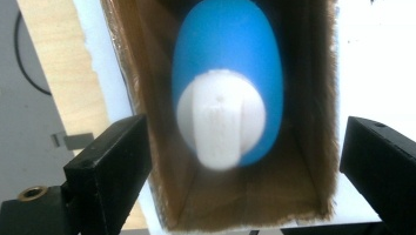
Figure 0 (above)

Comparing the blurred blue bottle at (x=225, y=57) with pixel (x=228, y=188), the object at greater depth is pixel (x=228, y=188).
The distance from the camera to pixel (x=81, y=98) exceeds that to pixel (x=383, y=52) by 9.2 cm.
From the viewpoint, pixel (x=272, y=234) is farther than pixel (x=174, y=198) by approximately 90.1 cm.
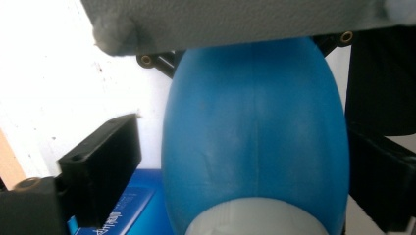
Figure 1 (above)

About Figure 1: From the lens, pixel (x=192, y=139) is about 6.7 cm away.
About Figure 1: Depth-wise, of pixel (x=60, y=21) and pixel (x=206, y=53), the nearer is pixel (x=206, y=53).
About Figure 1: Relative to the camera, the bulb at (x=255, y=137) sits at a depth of 5.4 cm.
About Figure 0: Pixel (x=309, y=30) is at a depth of 12.7 cm.
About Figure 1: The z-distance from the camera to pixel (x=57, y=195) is 5.7 cm.
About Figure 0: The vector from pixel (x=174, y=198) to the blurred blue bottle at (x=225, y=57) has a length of 10.9 cm.
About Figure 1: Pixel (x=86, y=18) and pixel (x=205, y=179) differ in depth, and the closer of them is pixel (x=205, y=179).
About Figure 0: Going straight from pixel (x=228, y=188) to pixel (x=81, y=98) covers 25.2 cm.
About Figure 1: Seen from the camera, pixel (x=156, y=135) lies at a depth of 29.7 cm.
